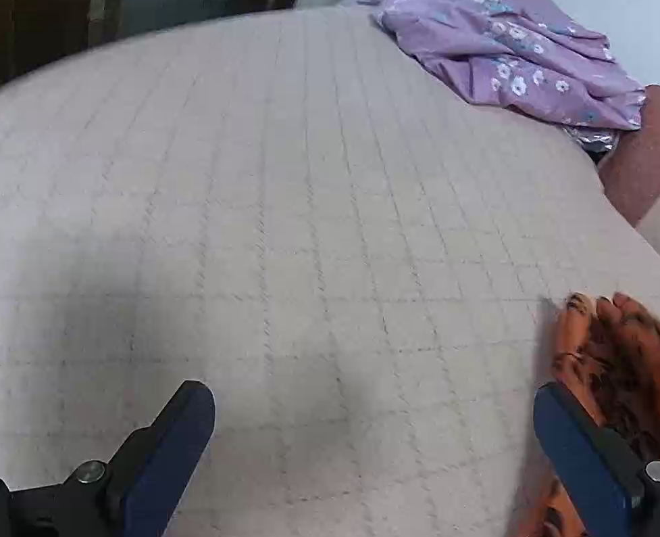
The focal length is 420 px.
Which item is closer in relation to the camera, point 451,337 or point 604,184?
point 451,337

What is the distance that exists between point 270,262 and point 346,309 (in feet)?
0.18

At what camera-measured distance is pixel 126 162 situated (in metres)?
0.27

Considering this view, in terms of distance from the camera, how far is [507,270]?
0.34 meters

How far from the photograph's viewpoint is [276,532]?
16.1 centimetres

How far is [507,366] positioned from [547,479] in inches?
3.42

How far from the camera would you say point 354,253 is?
285mm

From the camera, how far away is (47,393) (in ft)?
0.54

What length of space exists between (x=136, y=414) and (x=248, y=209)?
0.15 m

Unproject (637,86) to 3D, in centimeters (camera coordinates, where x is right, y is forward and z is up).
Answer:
(57.4, 58.1, 35.1)

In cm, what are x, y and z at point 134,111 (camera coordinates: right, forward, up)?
(-16.8, 30.9, 13.1)

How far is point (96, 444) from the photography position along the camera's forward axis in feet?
0.53

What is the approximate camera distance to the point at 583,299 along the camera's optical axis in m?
0.30

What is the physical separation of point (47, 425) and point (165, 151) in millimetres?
210

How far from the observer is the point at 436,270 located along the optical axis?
0.31 meters

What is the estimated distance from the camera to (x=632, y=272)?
0.46 metres

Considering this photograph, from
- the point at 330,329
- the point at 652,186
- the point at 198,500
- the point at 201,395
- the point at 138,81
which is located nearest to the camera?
the point at 201,395

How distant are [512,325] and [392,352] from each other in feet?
0.39

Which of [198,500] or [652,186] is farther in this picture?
[652,186]

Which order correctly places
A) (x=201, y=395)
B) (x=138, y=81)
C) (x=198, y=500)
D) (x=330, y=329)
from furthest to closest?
(x=138, y=81)
(x=330, y=329)
(x=198, y=500)
(x=201, y=395)

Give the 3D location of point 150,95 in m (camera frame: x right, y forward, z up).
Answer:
(-0.163, 0.329, 0.153)

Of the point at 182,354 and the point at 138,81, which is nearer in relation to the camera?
the point at 182,354

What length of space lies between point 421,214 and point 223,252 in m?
0.17
